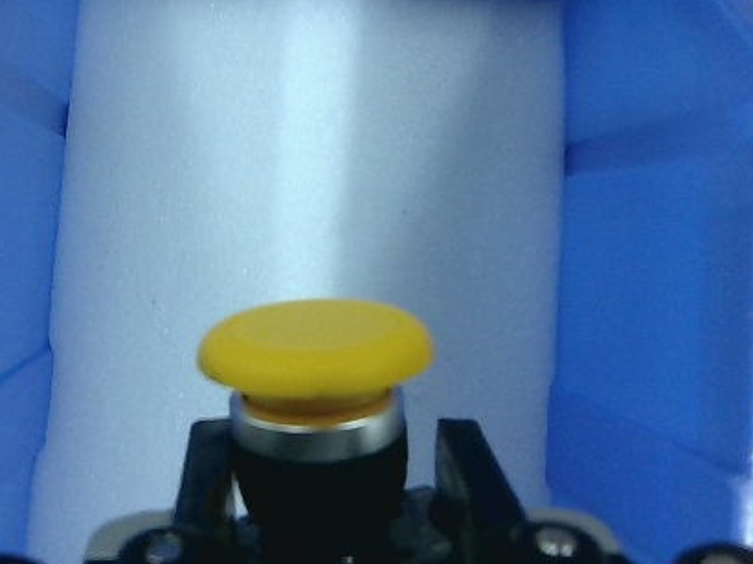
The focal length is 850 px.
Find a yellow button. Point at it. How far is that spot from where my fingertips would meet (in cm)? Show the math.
Where the fingertips would meet: at (334, 473), depth ≈ 16.0 cm
Yellow button: at (335, 353), depth ≈ 14.0 cm
Forward = object depth - fingertip depth = 14.0 - 16.0 = -2.0 cm
Right of the fingertips ≈ -0.1 cm
Down from the fingertips ≈ -2.7 cm
Straight-line distance = √(forward² + right² + down²) = √((-2.0)² + (-0.1)² + (-2.7)²) = 3.4 cm
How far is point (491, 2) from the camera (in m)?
0.308
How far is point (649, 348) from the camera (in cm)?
23.8
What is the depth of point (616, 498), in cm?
24.8
